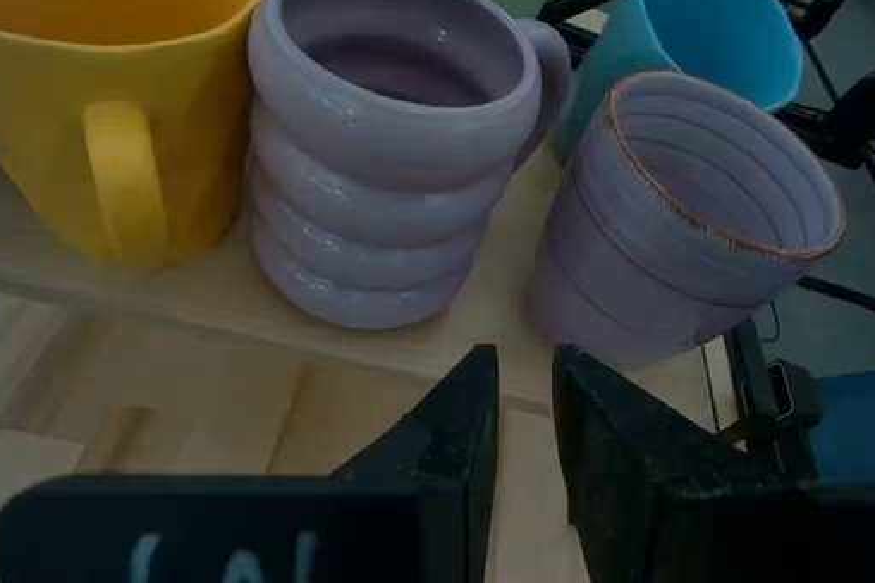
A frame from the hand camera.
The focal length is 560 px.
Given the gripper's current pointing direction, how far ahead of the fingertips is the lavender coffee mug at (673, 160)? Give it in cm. Around 12.9 centimetres
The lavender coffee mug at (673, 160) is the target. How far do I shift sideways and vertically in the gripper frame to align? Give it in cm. Right 6.5 centimetres / up 2.4 centimetres
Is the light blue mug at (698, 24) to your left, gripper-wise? No
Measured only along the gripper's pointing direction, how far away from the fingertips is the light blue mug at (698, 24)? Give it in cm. Around 20.7 centimetres
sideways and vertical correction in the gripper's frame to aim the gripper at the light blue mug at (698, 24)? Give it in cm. Right 9.6 centimetres / up 8.0 centimetres
